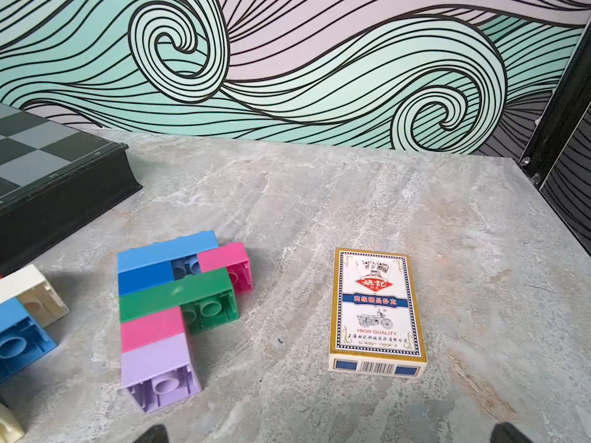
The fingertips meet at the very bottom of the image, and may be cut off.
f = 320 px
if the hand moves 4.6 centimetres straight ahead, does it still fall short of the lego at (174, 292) Yes
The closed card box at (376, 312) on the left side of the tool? No
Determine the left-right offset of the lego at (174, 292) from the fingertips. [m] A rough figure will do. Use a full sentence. The left/right displacement of the lego at (174, 292) relative to the tool tip is 0.09 metres left.
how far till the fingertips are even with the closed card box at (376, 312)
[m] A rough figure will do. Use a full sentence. Moving straight along its axis, the tool tip reaches the level of the closed card box at (376, 312) after 0.11 metres.
